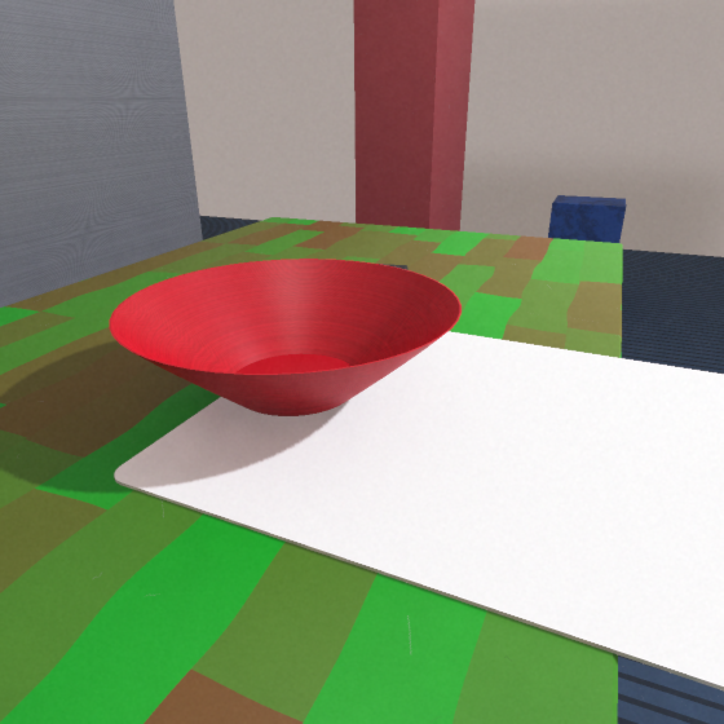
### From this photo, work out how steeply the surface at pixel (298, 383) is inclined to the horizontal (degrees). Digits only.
44

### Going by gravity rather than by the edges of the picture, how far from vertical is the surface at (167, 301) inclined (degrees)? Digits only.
46

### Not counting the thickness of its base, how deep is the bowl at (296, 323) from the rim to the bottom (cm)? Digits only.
6

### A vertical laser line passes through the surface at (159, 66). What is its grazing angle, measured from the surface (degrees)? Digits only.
0

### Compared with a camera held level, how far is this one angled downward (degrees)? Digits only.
25

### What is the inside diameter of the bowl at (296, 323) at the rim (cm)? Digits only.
22

